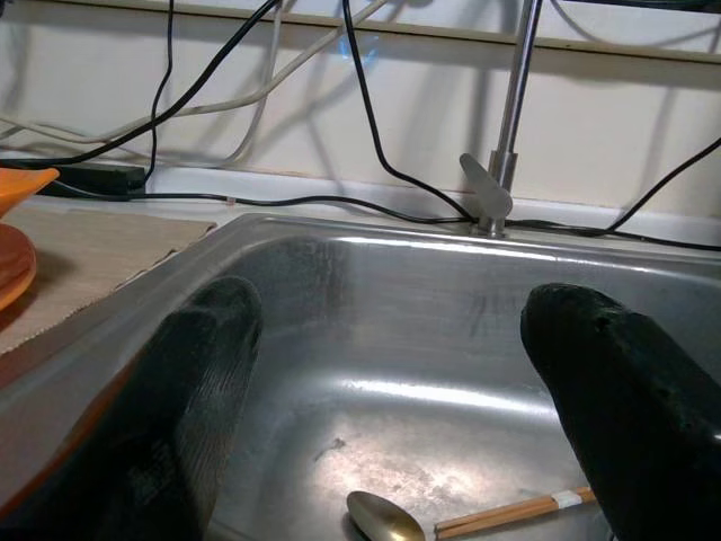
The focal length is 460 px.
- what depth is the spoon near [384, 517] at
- 33.4 centimeters.
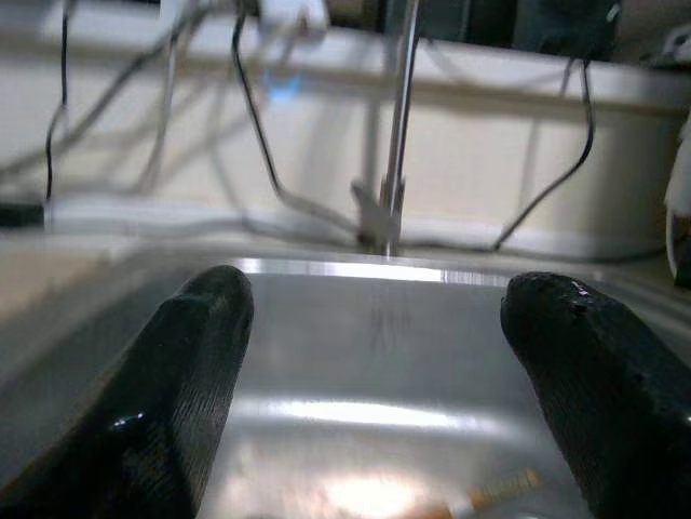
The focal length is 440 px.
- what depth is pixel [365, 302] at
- 47.6 centimeters.
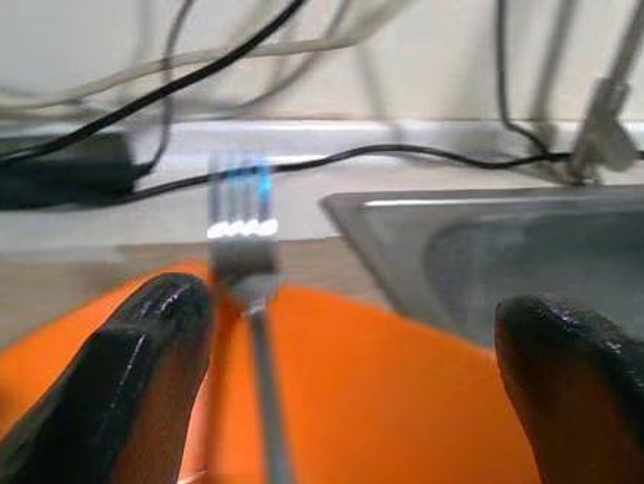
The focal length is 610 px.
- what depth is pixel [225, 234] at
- 23.9 centimeters.
